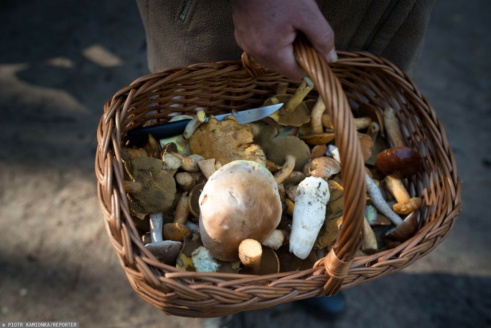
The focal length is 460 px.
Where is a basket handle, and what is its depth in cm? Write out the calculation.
Position in the image: (346, 155)
Opposite edges: (303, 39), (340, 287)
Span in the image = √((340 - 303)² + (287 - 39)²) = 251 px
True span ≈ 24.1 cm
Depth = focal length · true span / span in the image = 460 · 24.1 / 251 = 44.2 cm
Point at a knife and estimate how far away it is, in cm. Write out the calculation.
Position in the image: (181, 125)
Opposite edges: (128, 136), (281, 105)
Span in the image = √((281 - 128)² + (136 - 105)²) = 156 px
True span ≈ 21.1 cm
Depth = focal length · true span / span in the image = 460 · 21.1 / 156 = 62.2 cm
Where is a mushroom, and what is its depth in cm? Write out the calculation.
Position in the image: (238, 207)
Opposite edges: (212, 254), (261, 165)
Span in the image = √((261 - 212)² + (254 - 165)²) = 102 px
True span ≈ 11.2 cm
Depth = focal length · true span / span in the image = 460 · 11.2 / 102 = 50.5 cm
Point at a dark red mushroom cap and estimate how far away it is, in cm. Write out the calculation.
Position in the image: (399, 161)
Opposite edges: (375, 161), (421, 161)
Span in the image = 421 - 375 = 46 px
True span ≈ 6.1 cm
Depth = focal length · true span / span in the image = 460 · 6.1 / 46 = 61.0 cm
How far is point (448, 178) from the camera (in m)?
0.572
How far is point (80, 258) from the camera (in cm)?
81.1
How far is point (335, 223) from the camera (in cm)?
55.3
